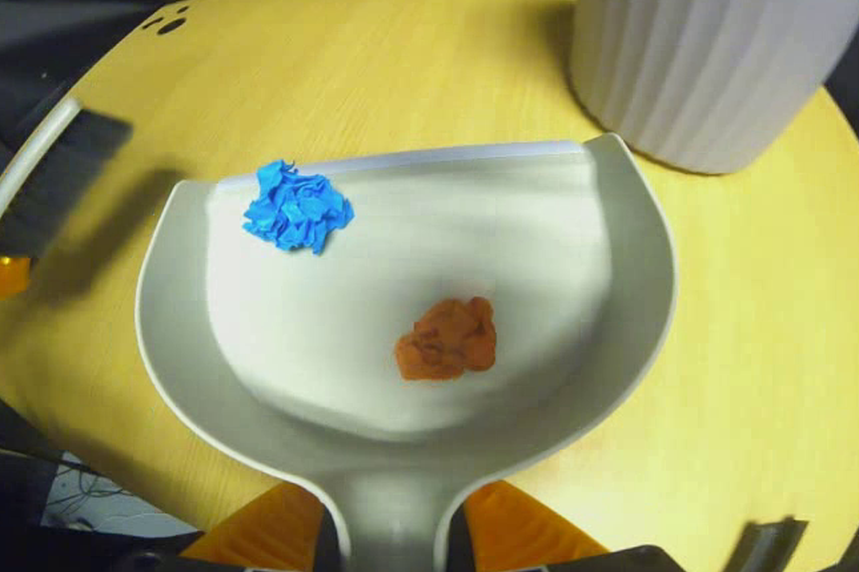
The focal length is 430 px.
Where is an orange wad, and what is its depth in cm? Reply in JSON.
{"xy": [448, 338], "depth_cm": 15.9}
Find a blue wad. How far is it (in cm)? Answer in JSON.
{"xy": [297, 206], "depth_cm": 17.9}
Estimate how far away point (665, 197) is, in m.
0.192
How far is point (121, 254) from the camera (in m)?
0.240
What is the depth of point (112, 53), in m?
0.400
